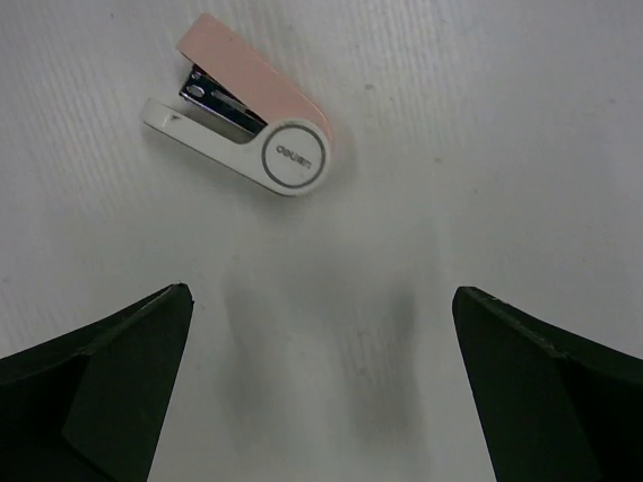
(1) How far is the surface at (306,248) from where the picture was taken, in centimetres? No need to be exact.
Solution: about 18 centimetres
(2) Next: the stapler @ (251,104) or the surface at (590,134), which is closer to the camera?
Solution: the stapler @ (251,104)
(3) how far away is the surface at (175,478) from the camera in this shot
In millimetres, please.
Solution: about 192 millimetres
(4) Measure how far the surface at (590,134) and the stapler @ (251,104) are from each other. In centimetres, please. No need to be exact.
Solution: about 14 centimetres
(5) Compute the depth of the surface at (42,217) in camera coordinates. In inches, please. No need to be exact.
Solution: about 7 inches
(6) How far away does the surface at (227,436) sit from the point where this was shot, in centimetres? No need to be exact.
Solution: about 19 centimetres
